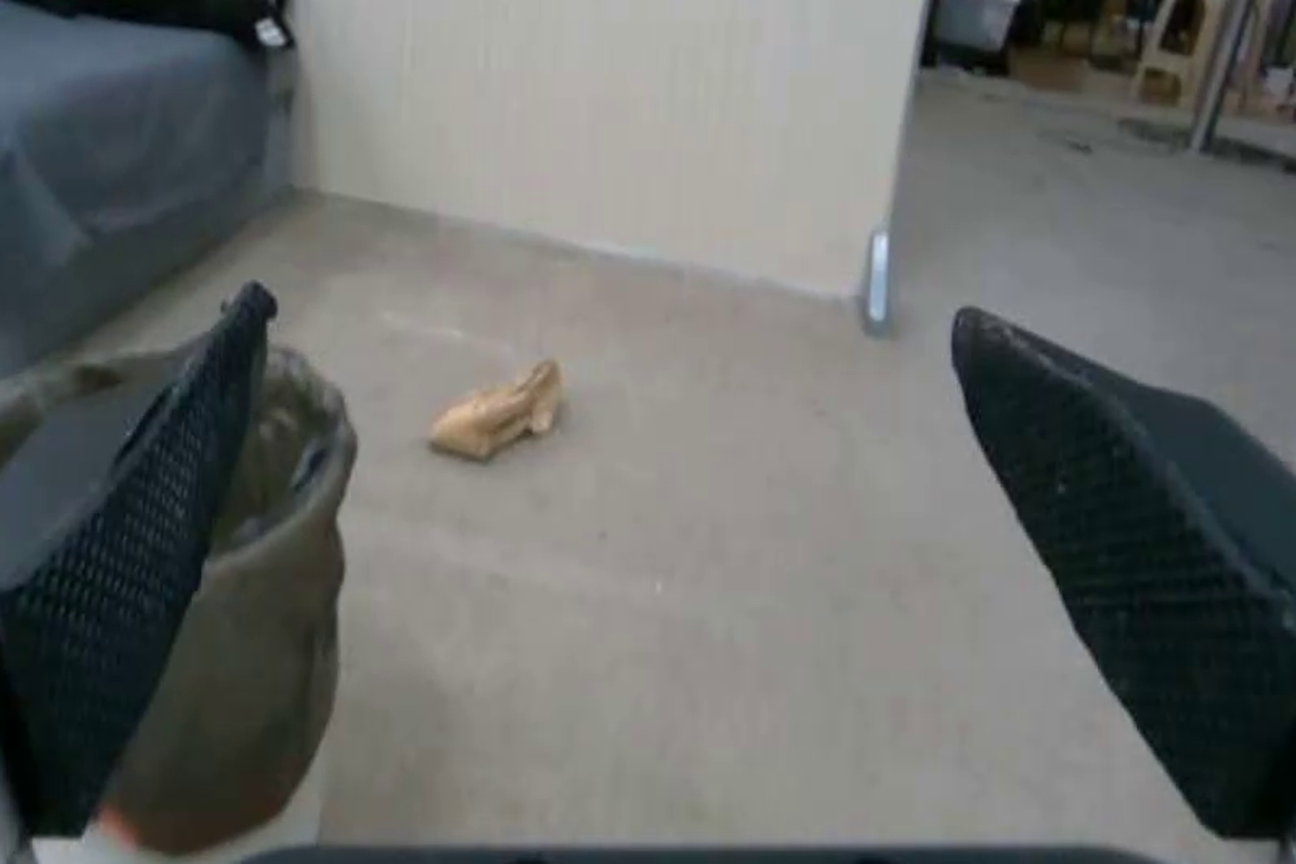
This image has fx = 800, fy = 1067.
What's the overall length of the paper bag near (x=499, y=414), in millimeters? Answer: 194
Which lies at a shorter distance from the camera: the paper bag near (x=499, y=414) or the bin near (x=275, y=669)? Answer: bin
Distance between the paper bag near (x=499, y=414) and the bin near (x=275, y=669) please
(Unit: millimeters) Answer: 584
